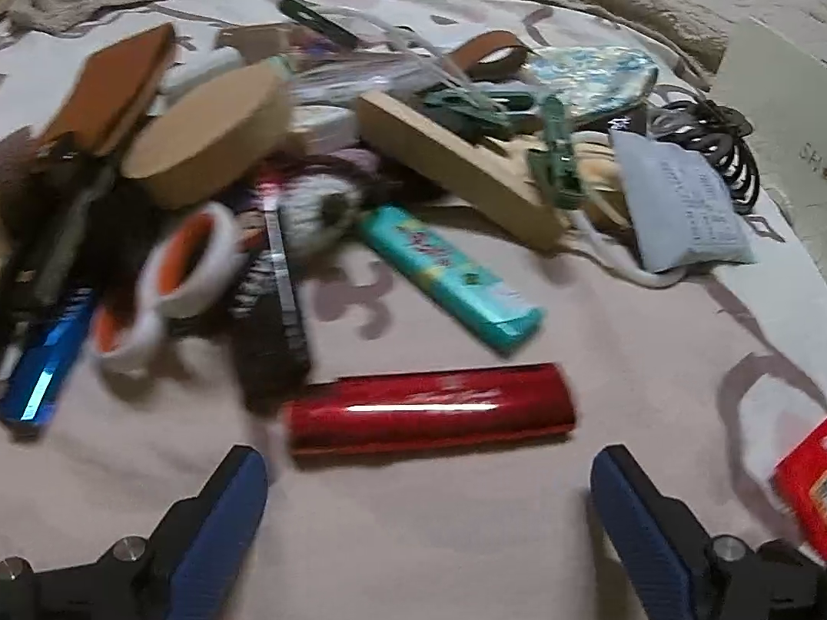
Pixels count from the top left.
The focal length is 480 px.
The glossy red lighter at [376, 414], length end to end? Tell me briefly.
Approximately 78 millimetres.

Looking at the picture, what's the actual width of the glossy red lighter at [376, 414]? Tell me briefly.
Just about 21 millimetres.

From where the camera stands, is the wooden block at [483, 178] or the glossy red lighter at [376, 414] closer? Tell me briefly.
Closer: the glossy red lighter

